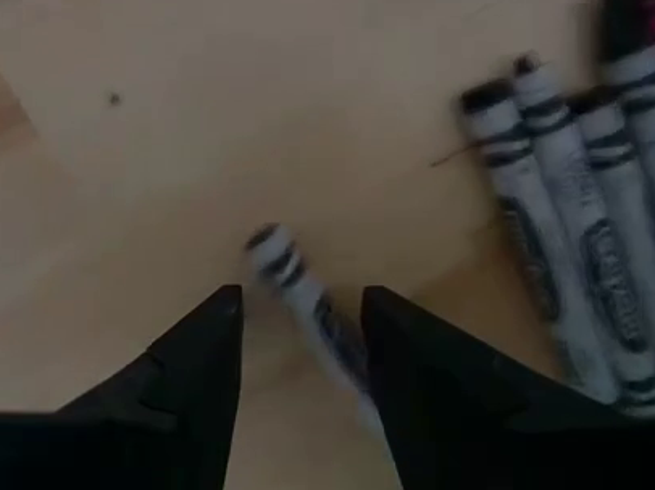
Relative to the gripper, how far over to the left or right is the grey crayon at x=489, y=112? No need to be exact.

right: 0.03 m

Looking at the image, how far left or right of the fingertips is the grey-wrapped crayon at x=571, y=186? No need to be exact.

right: 0.05 m

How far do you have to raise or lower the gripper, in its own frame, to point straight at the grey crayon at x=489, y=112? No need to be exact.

up: 0.04 m

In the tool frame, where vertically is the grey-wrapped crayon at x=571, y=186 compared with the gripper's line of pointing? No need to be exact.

up: 0.03 m

